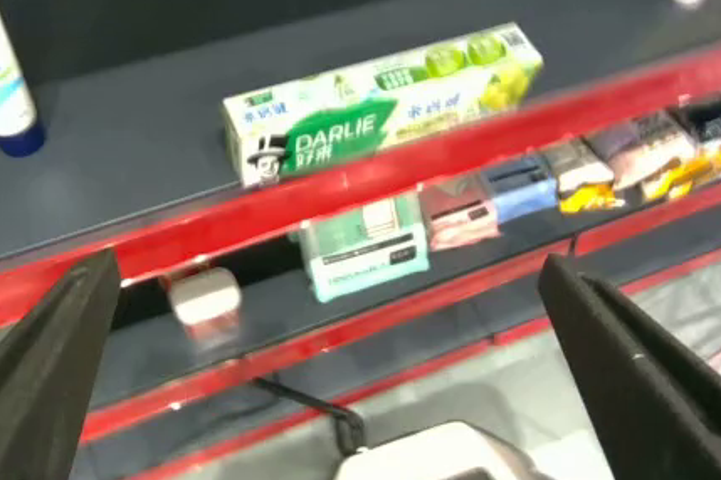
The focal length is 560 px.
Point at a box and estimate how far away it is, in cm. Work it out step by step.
Location: (313, 123)
Endpoints: (373, 61), (395, 144)
Span in pixels = sqrt((395 - 373)**2 + (144 - 61)**2) = 86 px
Physical span ~ 5.8 cm
Distance from the camera = focal length * physical span / span in pixels = 560 * 5.8 / 86 = 37.8 cm
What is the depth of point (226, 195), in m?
0.382
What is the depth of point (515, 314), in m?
1.271
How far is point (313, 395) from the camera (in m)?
1.188
